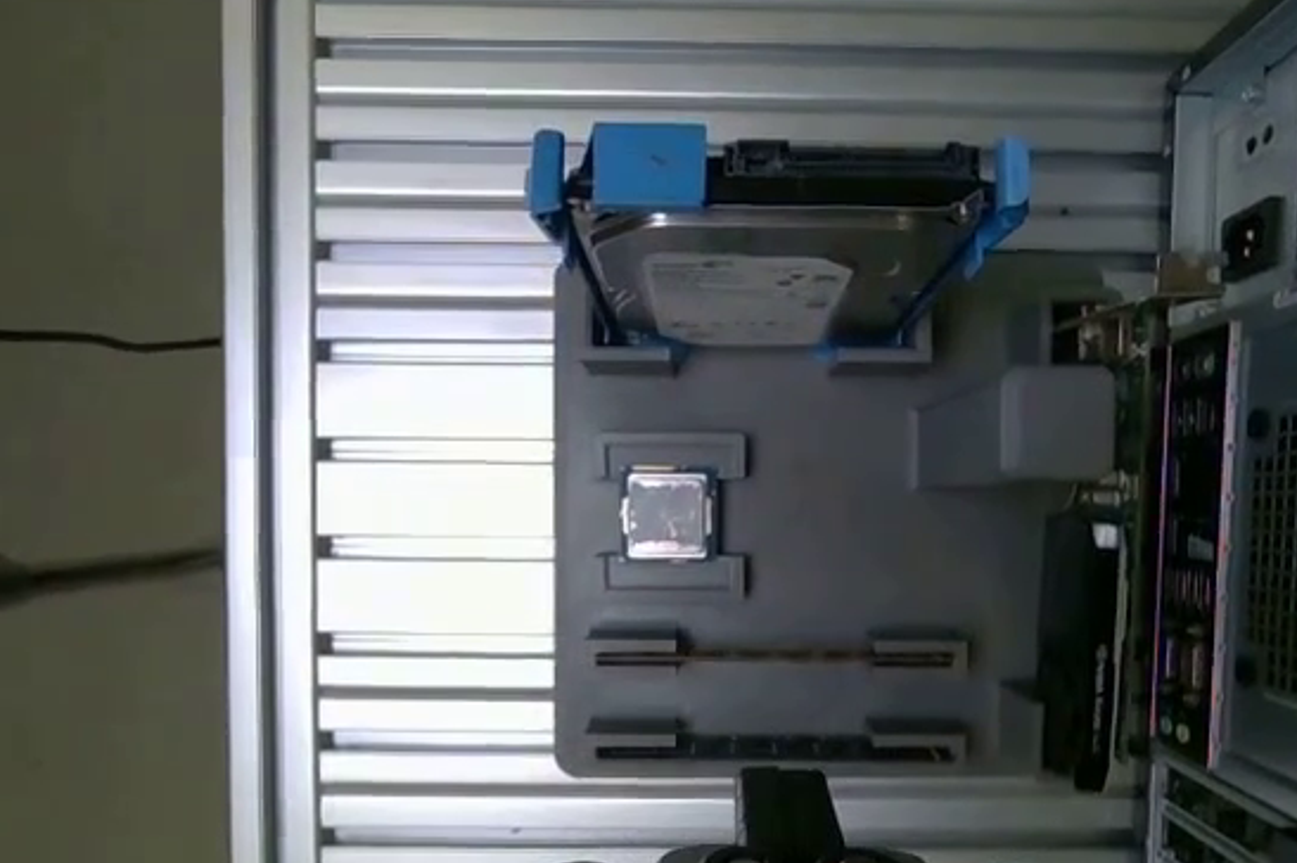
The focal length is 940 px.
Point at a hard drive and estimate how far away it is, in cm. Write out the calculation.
Location: (774, 259)
Opposite edges: (546, 231), (992, 248)
Size in pixels = sqrt((992 - 546)**2 + (248 - 231)**2) = 446 px
Actual size ~ 11.4 cm
Distance = focal length * actual size / size in pixels = 940 * 11.4 / 446 = 24.0 cm
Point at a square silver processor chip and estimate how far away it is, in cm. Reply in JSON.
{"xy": [669, 510], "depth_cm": 35.9}
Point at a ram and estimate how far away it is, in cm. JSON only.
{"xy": [774, 653], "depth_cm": 37.2}
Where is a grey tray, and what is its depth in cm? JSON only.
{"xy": [809, 510], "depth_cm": 37.0}
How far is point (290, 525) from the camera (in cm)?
37.6
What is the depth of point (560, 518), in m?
0.370
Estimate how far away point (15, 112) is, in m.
1.158
